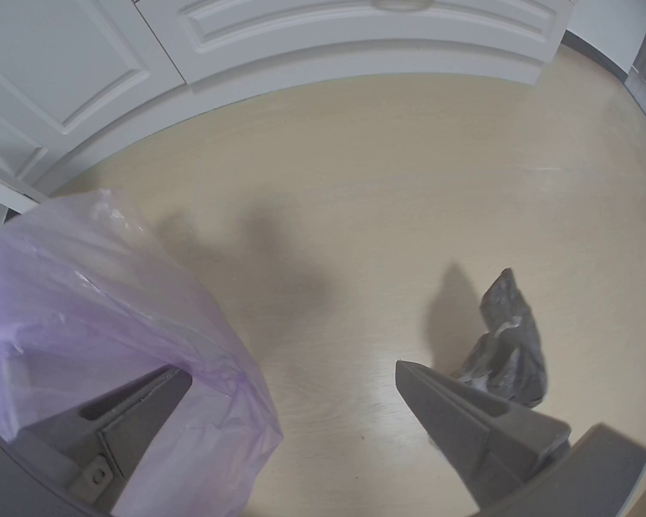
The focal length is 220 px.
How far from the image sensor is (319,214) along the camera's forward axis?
0.292 metres

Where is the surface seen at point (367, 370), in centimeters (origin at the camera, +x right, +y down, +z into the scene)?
(5.2, 12.4, 23.6)

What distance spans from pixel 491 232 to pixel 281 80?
0.440 m

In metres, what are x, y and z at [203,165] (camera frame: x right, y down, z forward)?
(-0.206, -0.165, 0.338)

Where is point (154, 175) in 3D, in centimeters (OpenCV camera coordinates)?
(-33.0, -16.6, 34.6)

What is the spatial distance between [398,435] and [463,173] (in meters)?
0.353

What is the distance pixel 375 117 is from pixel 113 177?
583mm

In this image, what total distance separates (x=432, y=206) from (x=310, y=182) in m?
0.170

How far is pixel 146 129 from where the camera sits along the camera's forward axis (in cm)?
36.6

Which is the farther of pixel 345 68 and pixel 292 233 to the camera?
pixel 345 68

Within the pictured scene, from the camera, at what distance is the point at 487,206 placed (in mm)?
278

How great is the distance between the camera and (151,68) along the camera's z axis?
9.47 inches

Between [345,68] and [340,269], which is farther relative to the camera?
[345,68]

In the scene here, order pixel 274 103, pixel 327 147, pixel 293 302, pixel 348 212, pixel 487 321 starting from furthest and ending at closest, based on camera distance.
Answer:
pixel 274 103, pixel 327 147, pixel 348 212, pixel 293 302, pixel 487 321

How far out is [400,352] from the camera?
23.9 centimetres

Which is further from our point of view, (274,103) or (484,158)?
(274,103)

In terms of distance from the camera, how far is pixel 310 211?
0.966ft

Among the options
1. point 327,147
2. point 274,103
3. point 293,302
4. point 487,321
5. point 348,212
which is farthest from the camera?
point 274,103

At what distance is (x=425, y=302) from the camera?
0.251 metres

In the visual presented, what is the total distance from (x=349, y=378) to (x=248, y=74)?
0.511 meters

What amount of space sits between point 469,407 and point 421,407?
25mm

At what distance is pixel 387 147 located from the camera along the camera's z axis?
315 millimetres

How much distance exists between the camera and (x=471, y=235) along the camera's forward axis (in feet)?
0.882
